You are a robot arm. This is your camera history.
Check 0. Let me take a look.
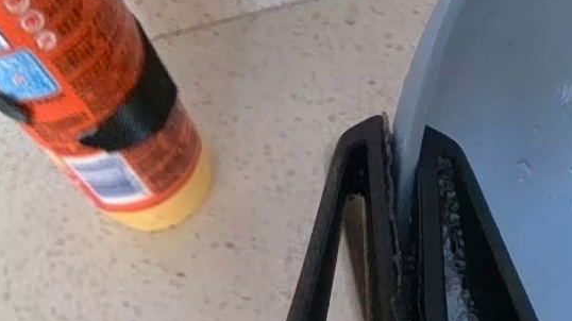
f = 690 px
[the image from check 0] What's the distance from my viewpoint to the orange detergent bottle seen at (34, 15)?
8.0 inches.
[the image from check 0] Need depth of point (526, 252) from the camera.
6.8 inches.
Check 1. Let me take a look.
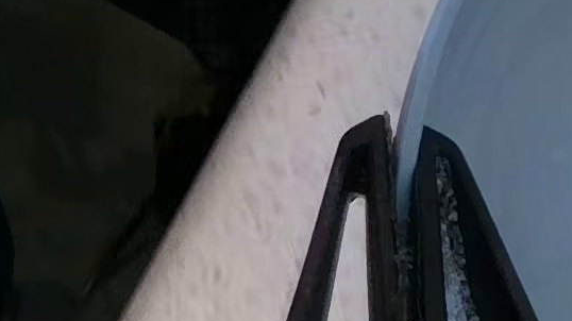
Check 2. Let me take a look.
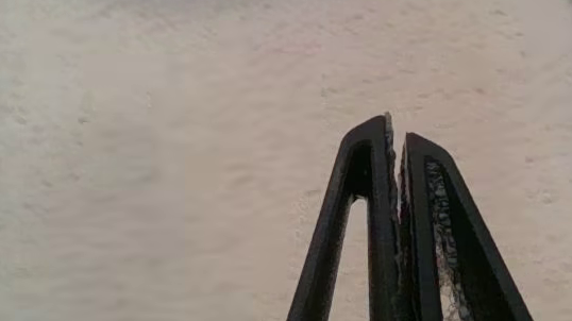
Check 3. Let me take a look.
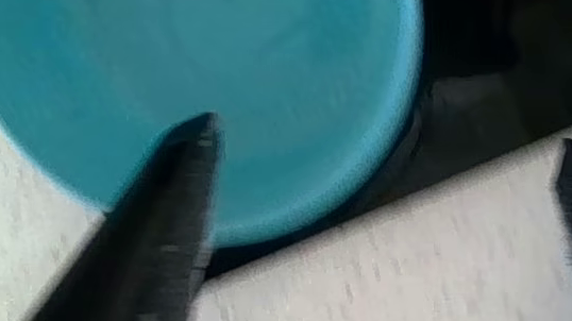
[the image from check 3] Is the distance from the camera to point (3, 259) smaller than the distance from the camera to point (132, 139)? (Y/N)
N.
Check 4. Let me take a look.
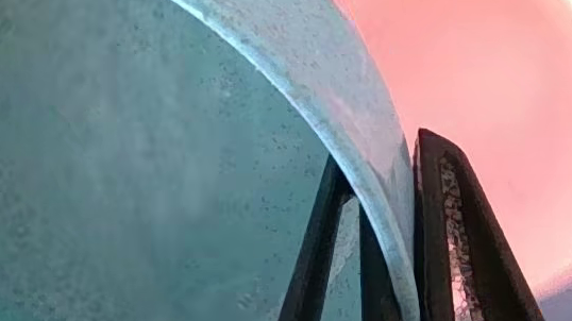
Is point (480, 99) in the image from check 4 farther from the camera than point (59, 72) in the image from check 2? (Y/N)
N.
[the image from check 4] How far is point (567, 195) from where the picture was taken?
10.5 inches.
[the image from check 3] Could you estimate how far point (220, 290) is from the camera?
10.6 inches.
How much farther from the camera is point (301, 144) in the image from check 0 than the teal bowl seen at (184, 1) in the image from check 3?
4.5 inches.
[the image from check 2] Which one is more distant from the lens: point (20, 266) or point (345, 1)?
Point (345, 1).
